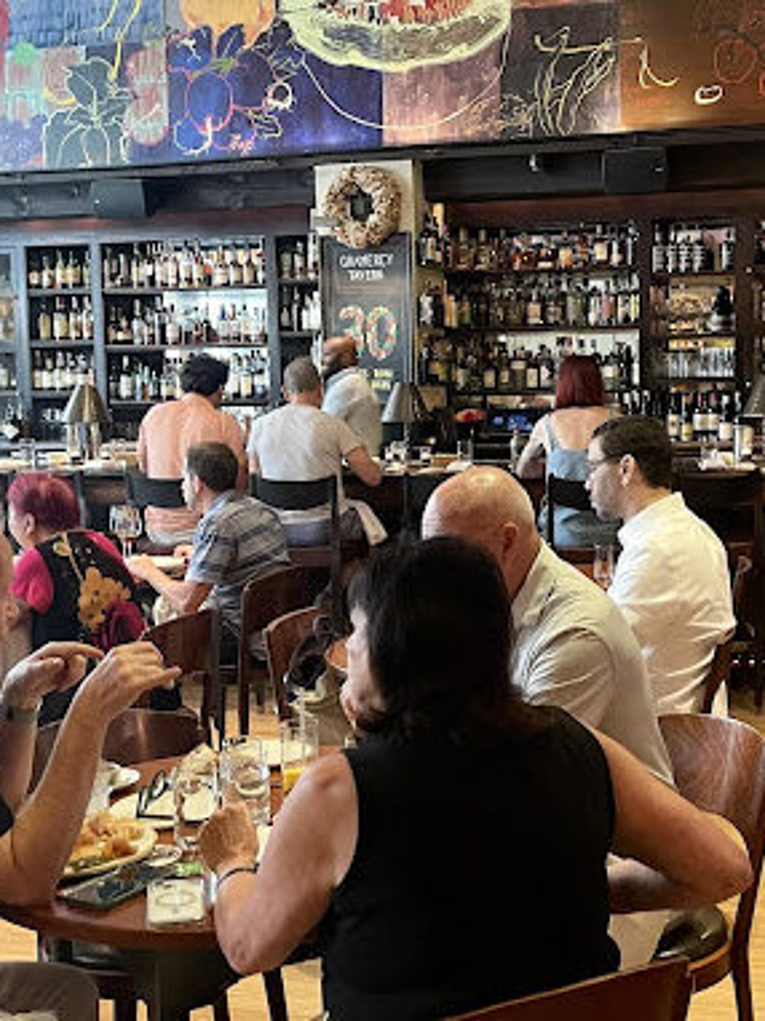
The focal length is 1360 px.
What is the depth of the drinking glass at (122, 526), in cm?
568.8
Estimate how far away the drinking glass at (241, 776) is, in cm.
257.2
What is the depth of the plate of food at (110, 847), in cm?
244.6
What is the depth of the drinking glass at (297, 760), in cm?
275.2
